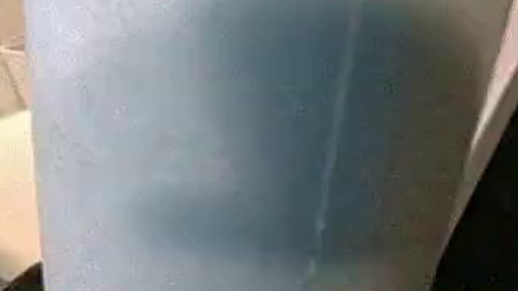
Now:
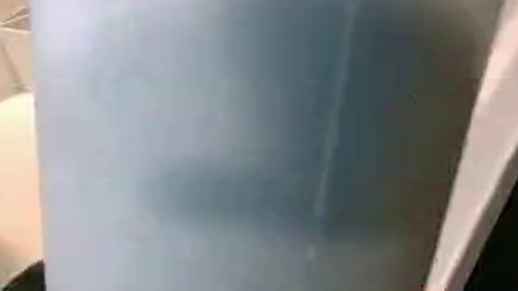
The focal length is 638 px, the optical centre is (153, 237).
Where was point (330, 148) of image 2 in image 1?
moved
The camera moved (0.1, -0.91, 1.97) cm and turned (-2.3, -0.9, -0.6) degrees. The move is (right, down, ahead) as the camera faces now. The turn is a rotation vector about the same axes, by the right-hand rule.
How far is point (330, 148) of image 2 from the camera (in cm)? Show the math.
In image 1: it moved, so can't triangulate
Depth by eye ~ 4.8 cm
